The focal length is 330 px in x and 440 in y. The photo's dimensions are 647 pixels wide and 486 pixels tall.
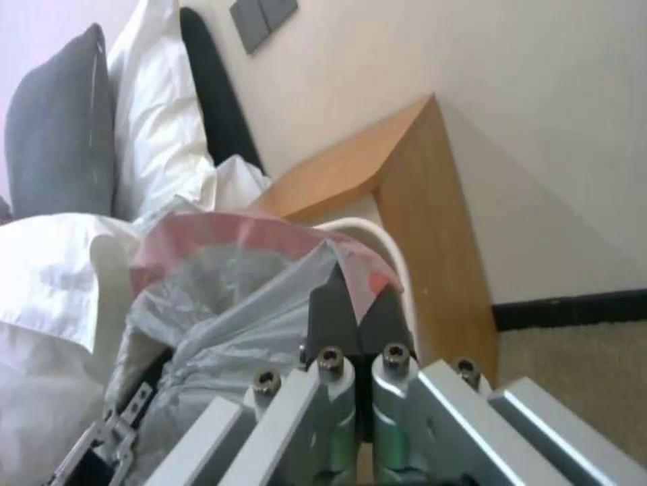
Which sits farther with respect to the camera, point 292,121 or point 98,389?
point 292,121

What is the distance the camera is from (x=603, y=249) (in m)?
0.597

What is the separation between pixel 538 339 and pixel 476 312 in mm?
174

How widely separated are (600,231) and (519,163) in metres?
0.169

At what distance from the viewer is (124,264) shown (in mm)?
423

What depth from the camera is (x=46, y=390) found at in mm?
442

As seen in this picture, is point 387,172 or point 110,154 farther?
point 110,154

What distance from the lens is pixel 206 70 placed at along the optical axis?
2.710 ft

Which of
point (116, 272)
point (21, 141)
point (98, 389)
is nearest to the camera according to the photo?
point (116, 272)

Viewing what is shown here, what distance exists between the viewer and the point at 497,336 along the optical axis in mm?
739

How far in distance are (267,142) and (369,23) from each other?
358mm

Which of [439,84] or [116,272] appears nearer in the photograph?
[116,272]

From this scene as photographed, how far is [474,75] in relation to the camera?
593 mm

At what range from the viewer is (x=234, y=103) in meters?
0.868

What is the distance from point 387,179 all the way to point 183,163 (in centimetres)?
52.6

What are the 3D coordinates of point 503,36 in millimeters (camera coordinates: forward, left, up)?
(550, -304, 264)

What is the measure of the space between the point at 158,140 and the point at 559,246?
2.824 ft

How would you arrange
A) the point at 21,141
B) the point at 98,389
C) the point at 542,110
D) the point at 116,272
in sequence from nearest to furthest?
the point at 116,272 → the point at 98,389 → the point at 542,110 → the point at 21,141

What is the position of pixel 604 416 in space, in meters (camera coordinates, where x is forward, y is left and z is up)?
(0.527, -0.459, -0.211)

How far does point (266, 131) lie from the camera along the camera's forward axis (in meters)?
0.869

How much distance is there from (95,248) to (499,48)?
0.654 m

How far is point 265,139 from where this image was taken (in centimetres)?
88.1

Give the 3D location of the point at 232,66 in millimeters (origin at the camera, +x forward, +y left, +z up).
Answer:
(844, 236, 343)
